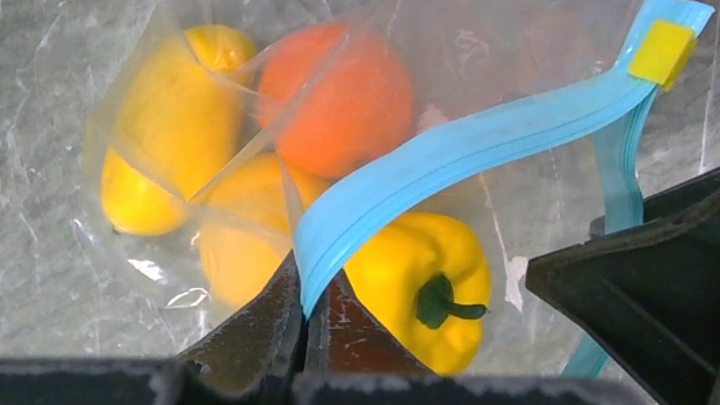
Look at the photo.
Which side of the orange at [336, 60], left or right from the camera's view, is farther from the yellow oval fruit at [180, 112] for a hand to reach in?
right
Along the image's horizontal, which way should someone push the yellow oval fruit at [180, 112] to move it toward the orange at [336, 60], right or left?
right
